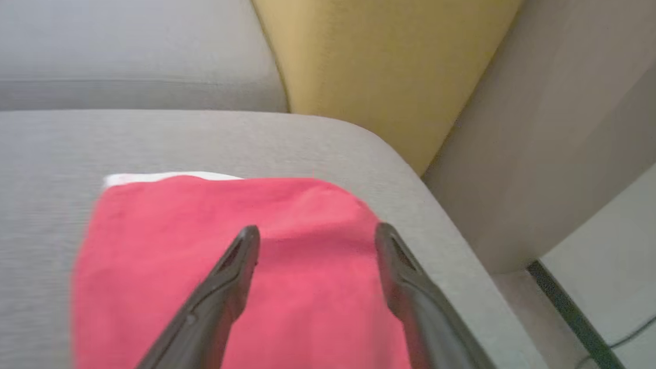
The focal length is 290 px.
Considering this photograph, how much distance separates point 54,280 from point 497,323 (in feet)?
0.933

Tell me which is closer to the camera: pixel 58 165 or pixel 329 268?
pixel 329 268

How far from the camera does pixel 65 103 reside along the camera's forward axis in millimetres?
380

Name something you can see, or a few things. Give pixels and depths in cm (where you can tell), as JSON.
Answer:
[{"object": "cable", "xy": [634, 336]}, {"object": "garment", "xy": [173, 257], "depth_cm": 13.4}]

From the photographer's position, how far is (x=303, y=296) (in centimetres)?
14.8

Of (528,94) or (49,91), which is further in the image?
(528,94)

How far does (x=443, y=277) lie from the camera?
22.0 cm

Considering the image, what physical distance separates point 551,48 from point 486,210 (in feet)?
0.897

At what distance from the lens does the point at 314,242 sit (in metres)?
0.150

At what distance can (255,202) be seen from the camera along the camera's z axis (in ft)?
0.534

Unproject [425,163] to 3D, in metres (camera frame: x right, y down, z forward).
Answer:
(0.208, -0.044, 0.628)

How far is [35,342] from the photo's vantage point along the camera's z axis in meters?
0.120

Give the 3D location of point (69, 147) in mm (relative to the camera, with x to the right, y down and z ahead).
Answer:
(-215, -31, 225)

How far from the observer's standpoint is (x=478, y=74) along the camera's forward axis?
511mm

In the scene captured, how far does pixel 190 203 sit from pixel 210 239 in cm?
2.5

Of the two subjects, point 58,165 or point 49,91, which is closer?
point 58,165

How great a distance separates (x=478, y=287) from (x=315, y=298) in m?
0.150

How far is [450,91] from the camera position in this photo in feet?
1.695
